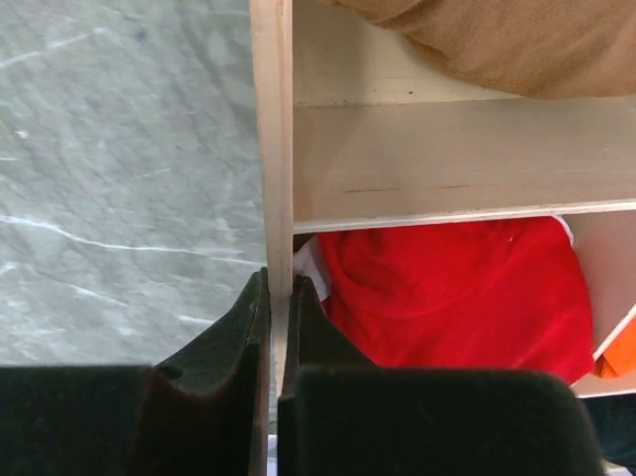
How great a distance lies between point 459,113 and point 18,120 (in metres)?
0.129

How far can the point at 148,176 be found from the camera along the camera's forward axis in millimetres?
152

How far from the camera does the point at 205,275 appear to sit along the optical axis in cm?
19.1

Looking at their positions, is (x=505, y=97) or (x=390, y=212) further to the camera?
(x=505, y=97)

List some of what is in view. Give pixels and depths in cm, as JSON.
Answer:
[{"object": "light wooden grid tray", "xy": [269, 129], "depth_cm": 8.9}]

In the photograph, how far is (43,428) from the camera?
0.031 metres

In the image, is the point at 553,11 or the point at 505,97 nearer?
the point at 553,11

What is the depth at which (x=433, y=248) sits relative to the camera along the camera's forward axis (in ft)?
0.517

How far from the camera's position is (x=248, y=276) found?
7.66 inches

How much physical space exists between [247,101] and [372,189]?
0.046 meters

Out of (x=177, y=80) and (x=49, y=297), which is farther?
(x=49, y=297)

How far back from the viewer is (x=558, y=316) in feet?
0.551

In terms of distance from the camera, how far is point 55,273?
0.589 feet

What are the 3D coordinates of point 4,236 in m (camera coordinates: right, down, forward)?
(-0.110, -0.001, 0.162)

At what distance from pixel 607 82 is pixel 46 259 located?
0.187 meters

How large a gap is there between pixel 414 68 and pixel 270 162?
6.6cm

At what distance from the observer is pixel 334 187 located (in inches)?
4.83

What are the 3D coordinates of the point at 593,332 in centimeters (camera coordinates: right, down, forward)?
(10.0, 3.4, 17.7)
